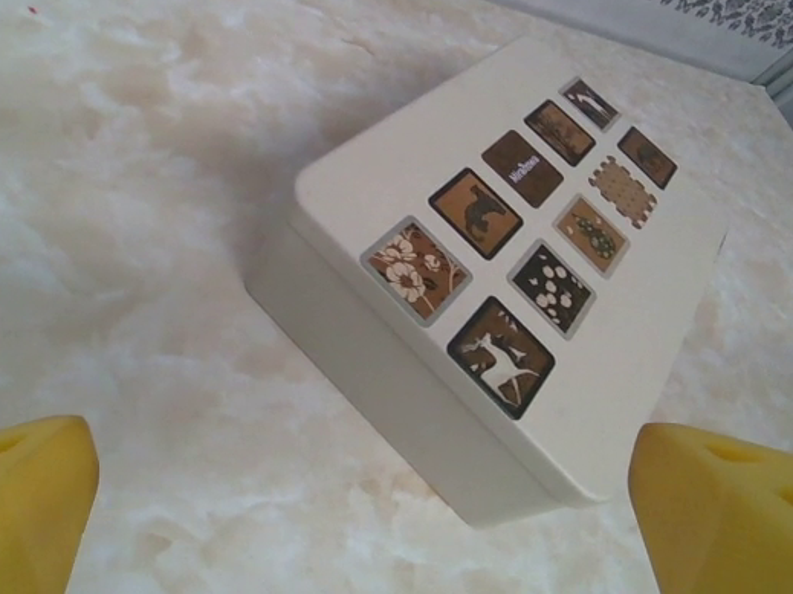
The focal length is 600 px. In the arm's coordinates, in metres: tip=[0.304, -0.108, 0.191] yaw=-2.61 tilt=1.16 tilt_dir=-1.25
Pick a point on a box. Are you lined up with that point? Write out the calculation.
Box: at (488, 266)
Where the gripper would land if lowered vertically: (157, 588)
Gap right in the picture ≈ 0.102 m
Gap up in the picture ≈ 0.121 m
Picture right, in the arm's axes = (cos(yaw), sin(yaw)) = (cos(-2.61), sin(-2.61)) = (-0.862, -0.507)
Picture up, in the arm's axes = (-sin(yaw), cos(yaw)) = (0.507, -0.862)
Move = gap right × picture right + gap up × picture up = 0.102 × (-0.862, -0.507) + 0.121 × (0.507, -0.862) = (-0.027, -0.156) m
Goal = tip + move = (0.304, -0.108) + (-0.027, -0.156) = (0.277, -0.264) m
Distance to move = √((-0.027)² + (-0.156)²) = 0.158 m
Lined up (within 0.02 m)? 0.158 ≥ 0.02, so no
